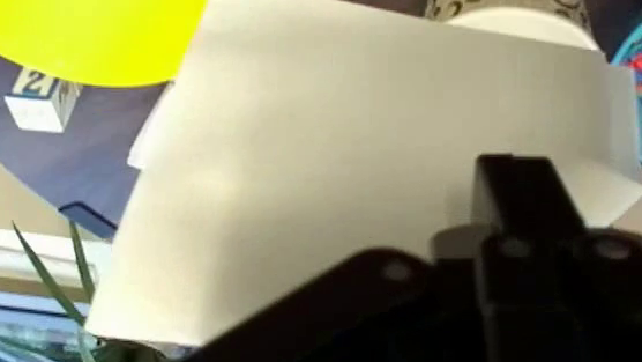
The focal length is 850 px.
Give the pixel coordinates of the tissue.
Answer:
[328, 131]

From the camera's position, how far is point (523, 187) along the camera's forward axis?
150 millimetres

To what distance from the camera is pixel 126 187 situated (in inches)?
27.91

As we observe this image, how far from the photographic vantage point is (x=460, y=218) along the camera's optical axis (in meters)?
0.185

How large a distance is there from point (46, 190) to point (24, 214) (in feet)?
1.733

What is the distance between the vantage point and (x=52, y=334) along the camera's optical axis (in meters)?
1.407

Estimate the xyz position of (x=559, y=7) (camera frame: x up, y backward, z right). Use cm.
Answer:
(7.3, -34.7, 10.0)

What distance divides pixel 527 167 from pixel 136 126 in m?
0.508

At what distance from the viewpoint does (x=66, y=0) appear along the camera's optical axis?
50.3 cm

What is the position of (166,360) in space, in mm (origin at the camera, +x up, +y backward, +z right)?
(-252, -1231, -217)

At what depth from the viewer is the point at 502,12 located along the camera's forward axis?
340 mm

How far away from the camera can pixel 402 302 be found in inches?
4.48

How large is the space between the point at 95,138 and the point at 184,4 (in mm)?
206

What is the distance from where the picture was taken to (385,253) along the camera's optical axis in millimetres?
123
